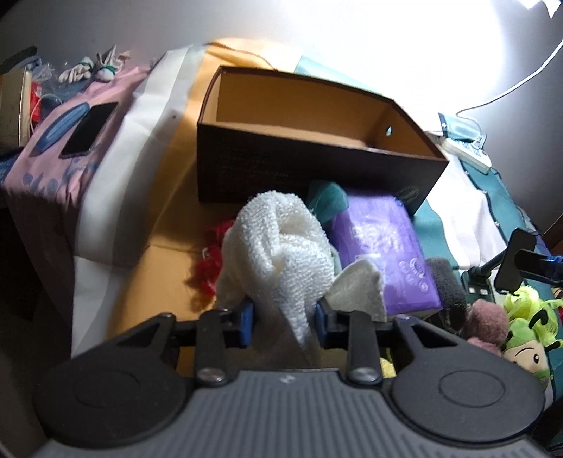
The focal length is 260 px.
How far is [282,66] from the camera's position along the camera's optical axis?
1.739 ft

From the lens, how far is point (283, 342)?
11.7cm

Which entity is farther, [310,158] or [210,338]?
[310,158]

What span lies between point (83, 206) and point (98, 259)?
7.4 cm

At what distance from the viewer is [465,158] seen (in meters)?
0.583

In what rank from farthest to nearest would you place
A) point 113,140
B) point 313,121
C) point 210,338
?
1. point 313,121
2. point 113,140
3. point 210,338

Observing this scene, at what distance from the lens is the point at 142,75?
50.5 cm

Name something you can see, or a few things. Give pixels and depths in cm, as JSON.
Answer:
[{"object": "teal cloth", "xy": [328, 200], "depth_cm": 25.7}, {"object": "phone", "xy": [87, 128], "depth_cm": 36.3}, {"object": "open dark cardboard box", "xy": [282, 165], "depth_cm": 26.7}, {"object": "purple soft pack", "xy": [383, 246], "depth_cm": 24.1}, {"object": "white towel", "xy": [278, 246], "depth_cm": 12.2}, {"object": "pink plush", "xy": [486, 324], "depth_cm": 22.1}]

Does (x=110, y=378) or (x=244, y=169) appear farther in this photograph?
(x=244, y=169)

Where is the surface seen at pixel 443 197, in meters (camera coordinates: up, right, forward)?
(0.070, 0.294, 0.440)

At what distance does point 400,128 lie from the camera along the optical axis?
406 millimetres

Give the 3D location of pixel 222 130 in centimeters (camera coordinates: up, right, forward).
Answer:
(9.8, -6.4, 22.9)

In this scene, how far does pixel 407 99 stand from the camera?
625mm

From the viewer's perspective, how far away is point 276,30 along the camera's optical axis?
0.500m

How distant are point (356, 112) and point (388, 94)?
28.5 cm

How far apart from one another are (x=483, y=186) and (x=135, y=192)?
74.3cm

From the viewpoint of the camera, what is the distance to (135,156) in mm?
332

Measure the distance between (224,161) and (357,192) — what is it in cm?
15.0
